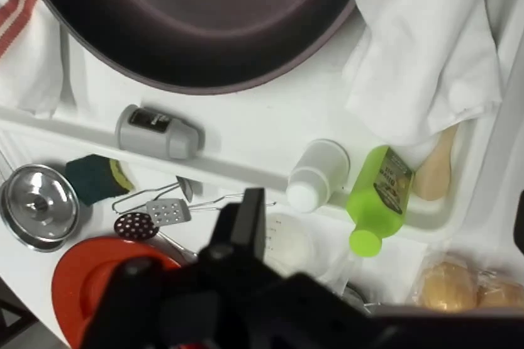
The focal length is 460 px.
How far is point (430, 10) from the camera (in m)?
0.289
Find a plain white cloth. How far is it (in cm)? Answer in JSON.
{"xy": [424, 31], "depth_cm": 30.0}
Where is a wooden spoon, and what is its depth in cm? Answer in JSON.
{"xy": [436, 170], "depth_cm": 39.1}
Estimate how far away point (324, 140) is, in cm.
41.8
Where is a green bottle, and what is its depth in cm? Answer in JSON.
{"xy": [380, 195], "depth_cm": 34.5}
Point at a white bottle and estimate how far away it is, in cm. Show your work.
Position in the image: (318, 173)
Endpoints: (297, 163), (338, 190)
Apparent size = √((338 - 297)² + (190 - 163)²) = 49 px
Actual size ≈ 4.4 cm
Depth = focal length · actual size / apparent size = 460 · 4.4 / 49 = 41.3 cm
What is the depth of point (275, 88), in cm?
41.7
